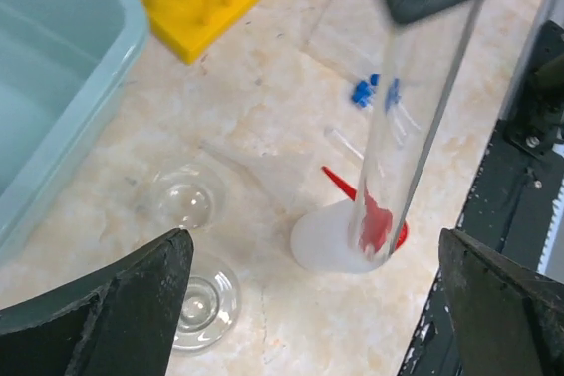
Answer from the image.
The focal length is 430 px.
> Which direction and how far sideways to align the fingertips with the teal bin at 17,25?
Left by 23.7 centimetres.
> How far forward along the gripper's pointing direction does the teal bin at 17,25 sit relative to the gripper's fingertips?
23.5 centimetres.
